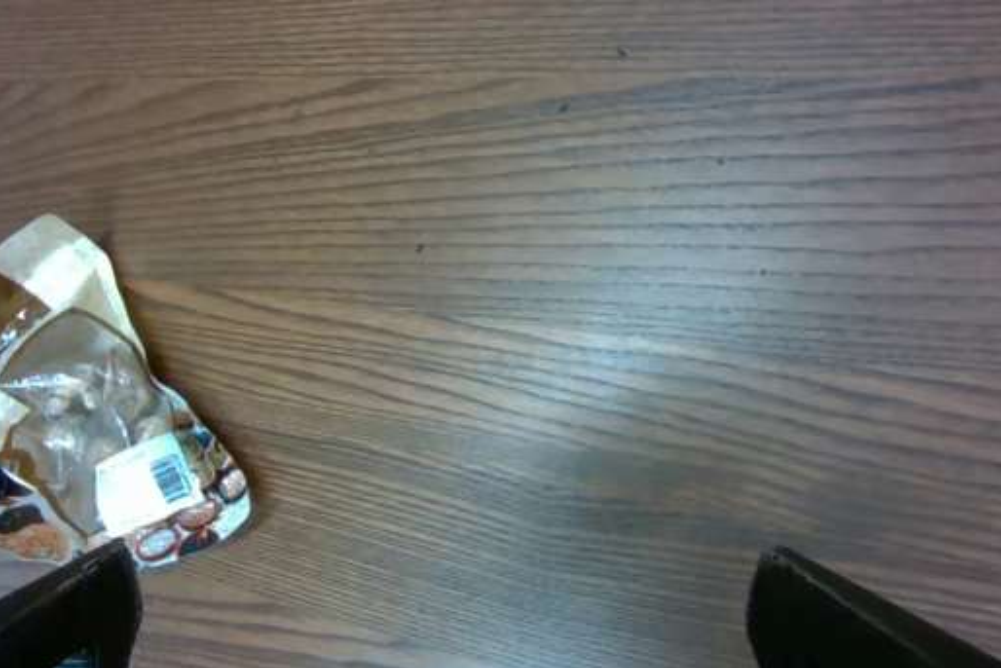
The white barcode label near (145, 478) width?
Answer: approximately 5.1cm
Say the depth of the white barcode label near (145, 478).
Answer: approximately 32.3cm
